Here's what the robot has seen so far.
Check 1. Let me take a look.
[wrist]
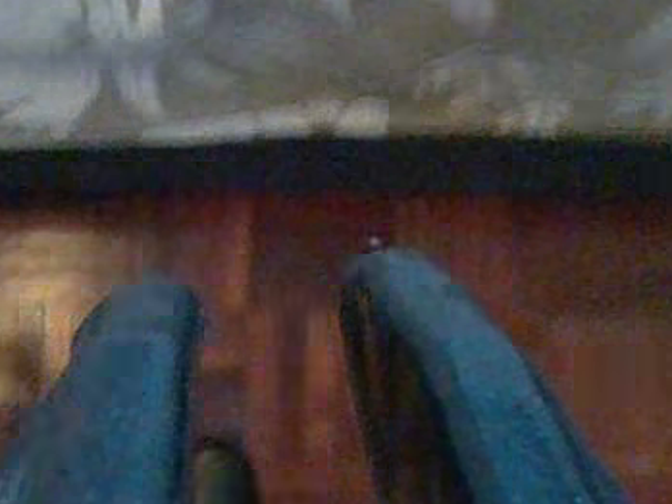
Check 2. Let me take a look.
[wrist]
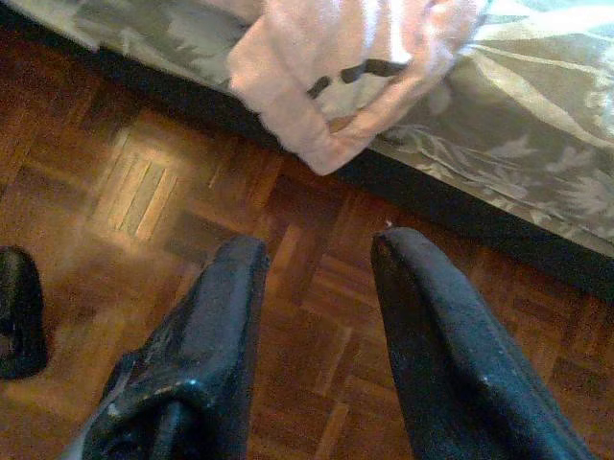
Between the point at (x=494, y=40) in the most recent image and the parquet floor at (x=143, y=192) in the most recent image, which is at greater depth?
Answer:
The parquet floor at (x=143, y=192) in the most recent image.
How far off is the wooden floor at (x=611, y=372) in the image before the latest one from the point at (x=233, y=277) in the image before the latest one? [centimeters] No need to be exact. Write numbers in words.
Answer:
Thirty-five centimetres.
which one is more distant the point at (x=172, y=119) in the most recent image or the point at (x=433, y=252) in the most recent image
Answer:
The point at (x=172, y=119) in the most recent image.
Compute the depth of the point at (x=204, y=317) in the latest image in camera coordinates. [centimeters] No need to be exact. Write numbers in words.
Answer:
Six centimetres.
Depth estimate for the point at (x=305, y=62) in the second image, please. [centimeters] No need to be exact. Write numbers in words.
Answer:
Thirty centimetres.
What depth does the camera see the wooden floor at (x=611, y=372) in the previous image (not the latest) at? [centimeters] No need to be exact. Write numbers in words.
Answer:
Seventy-one centimetres.
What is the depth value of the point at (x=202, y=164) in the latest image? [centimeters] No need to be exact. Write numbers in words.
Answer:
Sixty-seven centimetres.
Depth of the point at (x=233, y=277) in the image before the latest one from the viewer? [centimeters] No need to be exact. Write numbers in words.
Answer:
Sixty-eight centimetres.
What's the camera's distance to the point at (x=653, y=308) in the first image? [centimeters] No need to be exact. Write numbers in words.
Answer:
Seventy-one centimetres.
